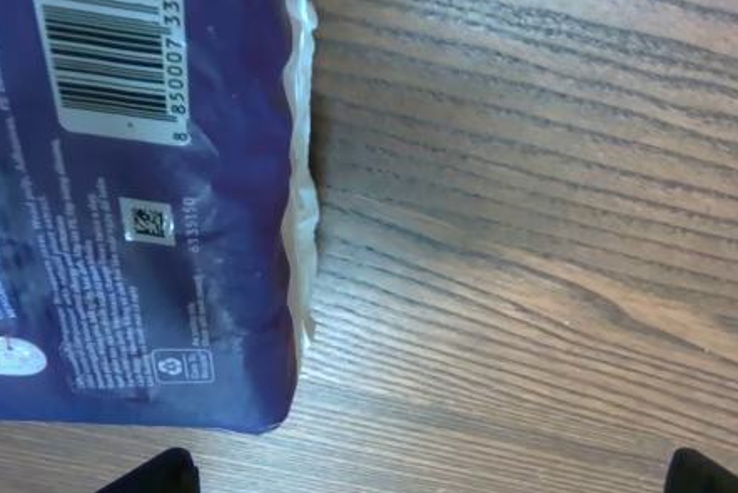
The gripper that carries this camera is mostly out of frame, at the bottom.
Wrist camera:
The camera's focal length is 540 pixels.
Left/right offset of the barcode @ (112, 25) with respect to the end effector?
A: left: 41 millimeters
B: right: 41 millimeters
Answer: A
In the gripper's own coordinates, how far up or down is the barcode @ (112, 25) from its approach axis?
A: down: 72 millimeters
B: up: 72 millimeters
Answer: B
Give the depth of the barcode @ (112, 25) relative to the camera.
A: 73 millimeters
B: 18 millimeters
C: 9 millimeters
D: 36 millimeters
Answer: A
